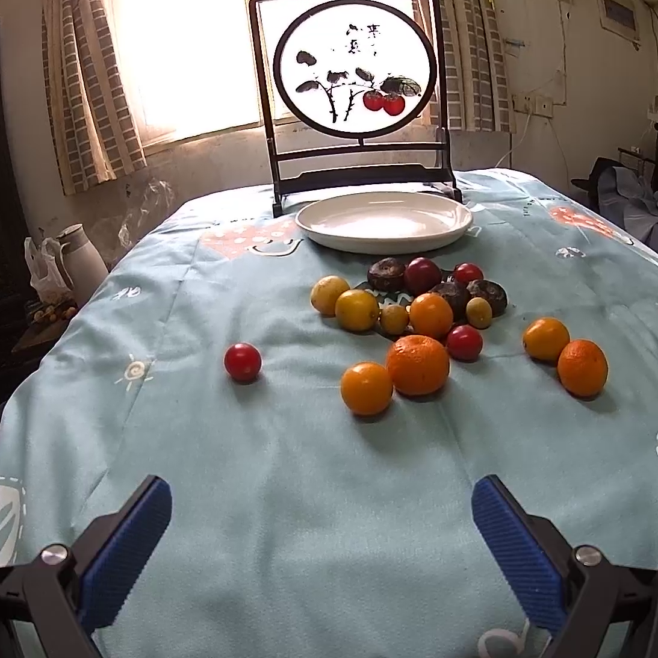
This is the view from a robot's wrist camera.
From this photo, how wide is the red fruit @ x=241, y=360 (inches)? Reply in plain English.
About 1.2 in, judging by the image.

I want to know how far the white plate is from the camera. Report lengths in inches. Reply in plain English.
Approximately 21.0 in.

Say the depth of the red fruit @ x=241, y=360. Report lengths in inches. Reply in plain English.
It's 11.2 in away.

